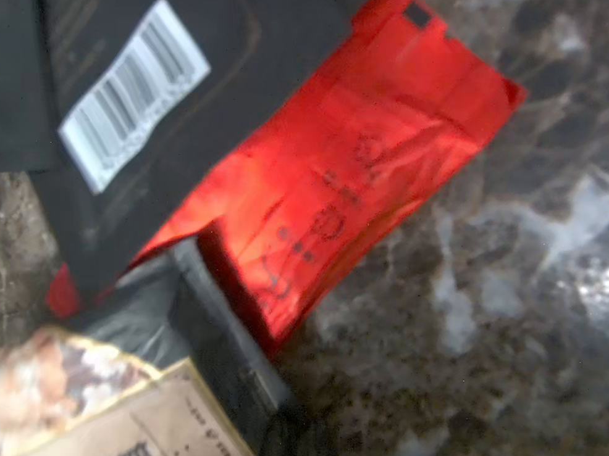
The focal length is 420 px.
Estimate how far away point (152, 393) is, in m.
0.079
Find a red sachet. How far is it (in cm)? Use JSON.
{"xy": [402, 107], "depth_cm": 7.3}
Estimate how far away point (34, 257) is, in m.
0.117
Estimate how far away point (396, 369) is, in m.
0.090
